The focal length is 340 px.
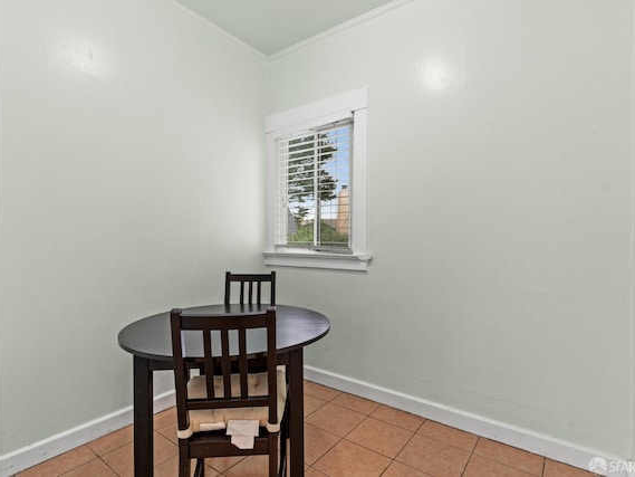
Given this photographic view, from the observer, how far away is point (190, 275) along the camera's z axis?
2.48 m

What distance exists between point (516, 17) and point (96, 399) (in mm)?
3269

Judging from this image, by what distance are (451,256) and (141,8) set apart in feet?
8.41

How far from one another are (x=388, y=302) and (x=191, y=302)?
144cm

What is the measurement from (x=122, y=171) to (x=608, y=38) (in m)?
2.74

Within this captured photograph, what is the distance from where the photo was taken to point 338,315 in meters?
2.66

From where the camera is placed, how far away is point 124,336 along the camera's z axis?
1.50 m

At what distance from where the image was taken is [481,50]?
6.73 feet

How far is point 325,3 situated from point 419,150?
1.23 metres

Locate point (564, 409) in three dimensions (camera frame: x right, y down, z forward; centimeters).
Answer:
(130, 90, 184)

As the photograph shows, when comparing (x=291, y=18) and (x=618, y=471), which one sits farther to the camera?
(x=291, y=18)

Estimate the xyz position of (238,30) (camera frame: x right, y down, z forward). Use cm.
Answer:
(-64, -166, 270)

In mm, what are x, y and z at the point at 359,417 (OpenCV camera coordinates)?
(277, 1179, 2250)

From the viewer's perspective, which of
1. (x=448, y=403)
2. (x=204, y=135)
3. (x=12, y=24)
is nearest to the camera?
(x=12, y=24)

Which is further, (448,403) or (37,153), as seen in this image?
(448,403)

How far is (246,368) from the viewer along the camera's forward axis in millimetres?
1290

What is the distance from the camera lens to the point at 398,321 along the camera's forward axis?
93.3 inches

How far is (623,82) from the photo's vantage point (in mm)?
1694

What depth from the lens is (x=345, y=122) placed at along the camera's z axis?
105 inches

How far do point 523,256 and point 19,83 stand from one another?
2826 millimetres

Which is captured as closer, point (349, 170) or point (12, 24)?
point (12, 24)

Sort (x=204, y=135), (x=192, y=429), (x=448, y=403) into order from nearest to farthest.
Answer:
(x=192, y=429) < (x=448, y=403) < (x=204, y=135)

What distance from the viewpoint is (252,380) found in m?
1.61
